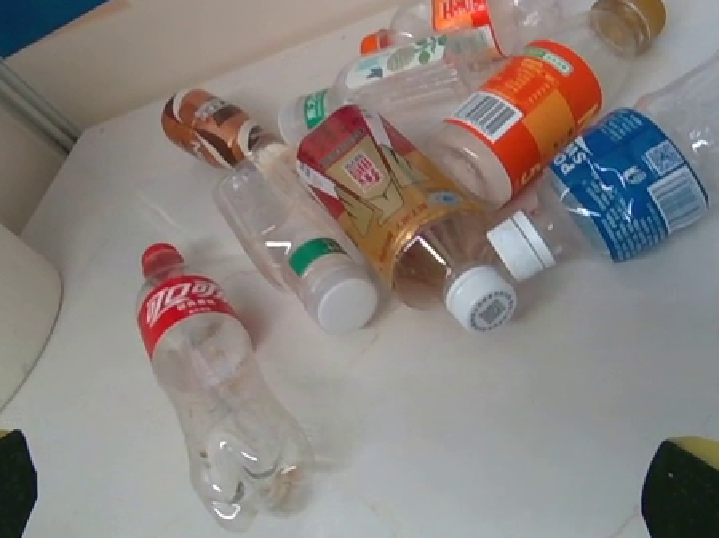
Prompt: Suppose I mirror this picture across its vertical axis. Would the white cap at 480,297 then appear on the left or right?
Response: left

Prompt: After a quarter turn clockwise of the image, which of the white cap at 480,297 or the orange-label bottle at 544,96 lies closer to the right edge?
Response: the orange-label bottle

